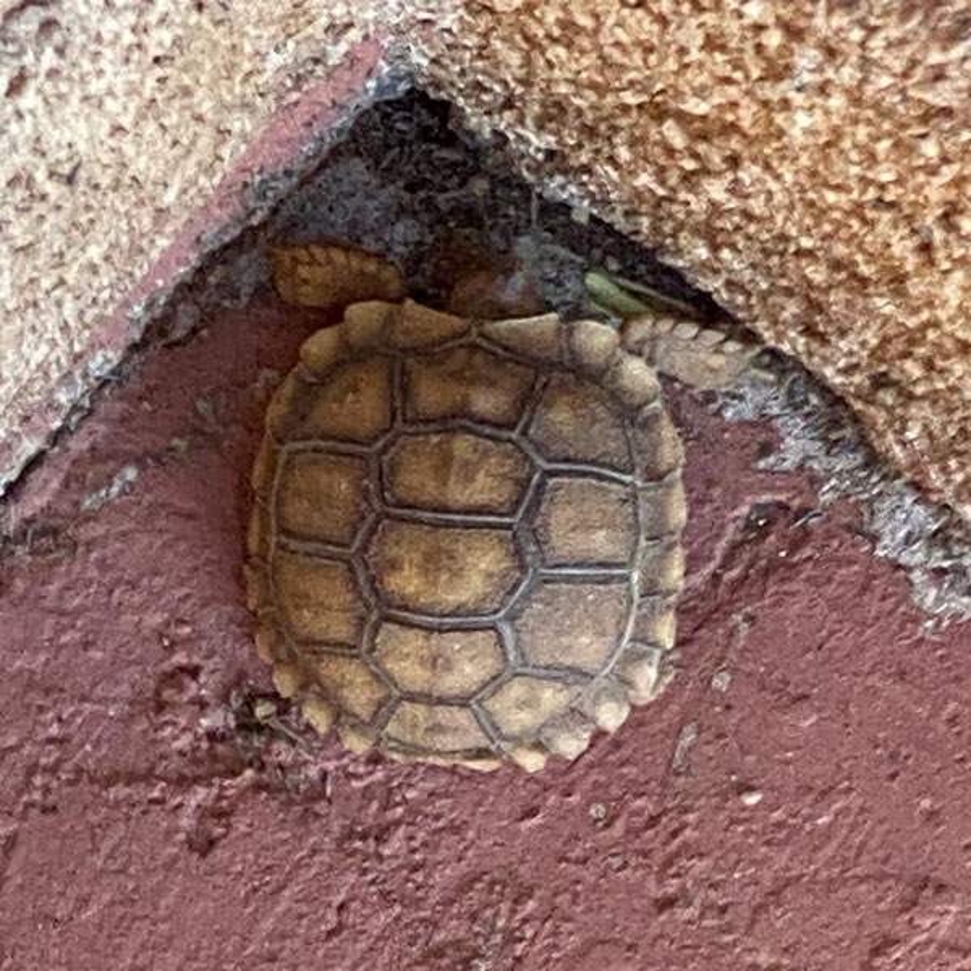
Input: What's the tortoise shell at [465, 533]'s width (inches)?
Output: 1.9in
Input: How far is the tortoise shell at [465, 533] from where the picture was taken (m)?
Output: 0.245m
